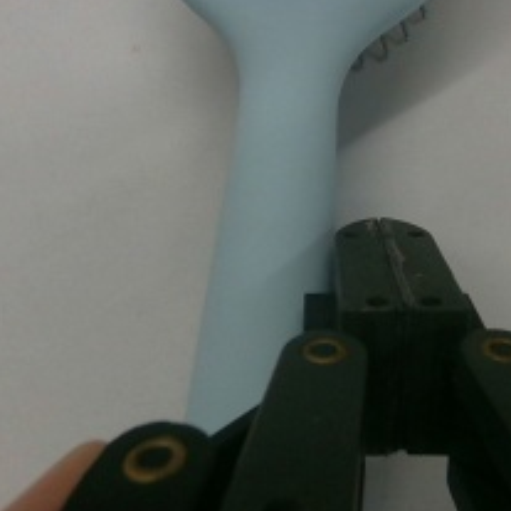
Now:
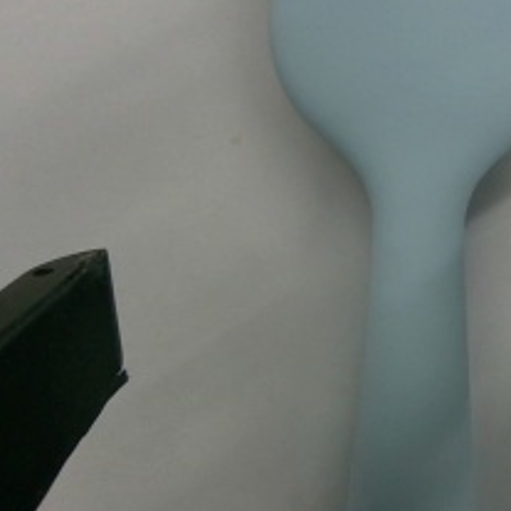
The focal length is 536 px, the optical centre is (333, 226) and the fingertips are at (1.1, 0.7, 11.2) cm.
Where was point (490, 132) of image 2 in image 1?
[367, 0]
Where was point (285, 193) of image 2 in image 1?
[180, 102]
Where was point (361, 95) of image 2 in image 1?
out of view
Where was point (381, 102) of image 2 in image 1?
out of view
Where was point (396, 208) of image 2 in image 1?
[264, 81]
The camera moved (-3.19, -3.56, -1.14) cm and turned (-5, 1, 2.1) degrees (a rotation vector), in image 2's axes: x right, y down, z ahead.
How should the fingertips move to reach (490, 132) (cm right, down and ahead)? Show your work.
Match in image 1: (367, 0)
Lens distortion: small
Corrected for the turn = (367, 0) rotated by (5, -1, -2.1) degrees = (349, -58)
Shift in y = -58 - 132 = -190 px
Pixels from centre = -58 - 226 = -284 px
Depth = (focal length * move down - pixels from centre * move ahead) / shift = (536 * (-3.56) - (-284) * (-1.14)) / (-190) = (-1908.16 - 323.76) / (-190) = -2231.92 / (-190) = 11.7 cm
Right of the camera = (x - centre x) * depth / focal length = (490 - 333) * 11.7 / 536 = 3.4 cm
Down from the camera = (y - centre y) * depth / focal length = (132 - 226) * 11.7 / 536 = -2.1 cm
Offset = (right, down, depth) - fingertips = (3.4, -2.1, 11.7) - (1.1, 0.7, 11.2) = (2.3, -2.8, 0.5) cm
Is that point where the fingertips would close? no
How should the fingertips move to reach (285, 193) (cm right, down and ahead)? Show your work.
Match in image 1: (180, 102)
Lens distortion: small
Corrected for the turn = (180, 102) rotated by (5, -1, -2.1) degrees = (161, 57)
Shift in y = 57 - 193 = -136 px
Pixels from centre = 57 - 226 = -169 px
Depth = (focal length * move down - pixels from centre * move ahead) / shift = (536 * (-3.56) - (-169) * (-1.14)) / (-136) = (-1908.16 - 192.66) / (-136) = -2100.82 / (-136) = 15.4 cm
Right of the camera = (x - centre x) * depth / focal length = (285 - 333) * 15.4 / 536 = -1.4 cm
Down from the camera = (y - centre y) * depth / focal length = (193 - 226) * 15.4 / 536 = -0.9 cm
Offset = (right, down, depth) - fingertips = (-1.4, -0.9, 15.4) - (1.1, 0.7, 11.2) = (-2.5, -1.6, 4.2) cm
Is that point where the fingertips would close? no
